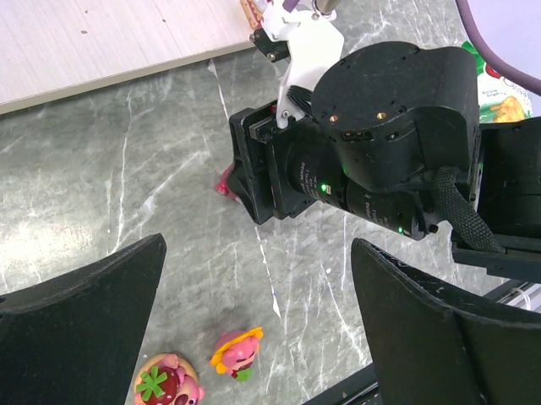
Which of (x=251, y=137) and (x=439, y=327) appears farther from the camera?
(x=251, y=137)

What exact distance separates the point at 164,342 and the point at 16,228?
0.562 ft

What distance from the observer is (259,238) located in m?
0.395

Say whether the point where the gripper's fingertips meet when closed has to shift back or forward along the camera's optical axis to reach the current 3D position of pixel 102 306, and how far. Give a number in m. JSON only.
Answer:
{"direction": "back", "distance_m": 0.054}

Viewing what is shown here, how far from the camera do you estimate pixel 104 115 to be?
341mm

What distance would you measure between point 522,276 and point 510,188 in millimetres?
46

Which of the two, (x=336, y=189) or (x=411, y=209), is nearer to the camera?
(x=411, y=209)

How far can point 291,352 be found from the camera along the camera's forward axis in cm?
38.5

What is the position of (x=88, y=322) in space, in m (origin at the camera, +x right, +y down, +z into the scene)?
(-0.049, 0.032, 0.088)

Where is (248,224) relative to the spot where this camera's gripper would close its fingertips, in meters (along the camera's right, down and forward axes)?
(-0.018, 0.006, 0.242)

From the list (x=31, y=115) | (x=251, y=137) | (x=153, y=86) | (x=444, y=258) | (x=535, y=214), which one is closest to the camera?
(x=535, y=214)

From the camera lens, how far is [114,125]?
1.128 feet

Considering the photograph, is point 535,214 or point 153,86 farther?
point 153,86

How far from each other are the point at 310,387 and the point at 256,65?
1.349 ft

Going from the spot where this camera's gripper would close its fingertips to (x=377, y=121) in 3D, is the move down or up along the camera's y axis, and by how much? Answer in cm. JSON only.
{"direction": "up", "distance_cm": 5.3}

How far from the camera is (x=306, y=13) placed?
0.738ft

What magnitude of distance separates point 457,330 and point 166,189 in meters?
0.330

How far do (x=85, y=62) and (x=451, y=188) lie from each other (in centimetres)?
29.7

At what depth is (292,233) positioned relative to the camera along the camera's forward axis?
16.37 inches

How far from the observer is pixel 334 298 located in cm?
42.6

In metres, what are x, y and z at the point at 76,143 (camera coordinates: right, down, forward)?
(-0.190, -0.060, 0.324)

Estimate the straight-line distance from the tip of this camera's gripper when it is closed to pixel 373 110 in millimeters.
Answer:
77

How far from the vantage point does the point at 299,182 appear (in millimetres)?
253

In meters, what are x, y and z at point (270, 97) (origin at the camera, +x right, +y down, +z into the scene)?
(0.001, -0.143, 0.440)

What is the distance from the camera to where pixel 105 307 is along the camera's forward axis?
0.097 m

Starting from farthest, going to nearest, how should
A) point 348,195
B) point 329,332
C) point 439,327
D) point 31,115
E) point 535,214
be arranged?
point 329,332, point 31,115, point 348,195, point 535,214, point 439,327

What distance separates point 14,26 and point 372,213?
311 millimetres
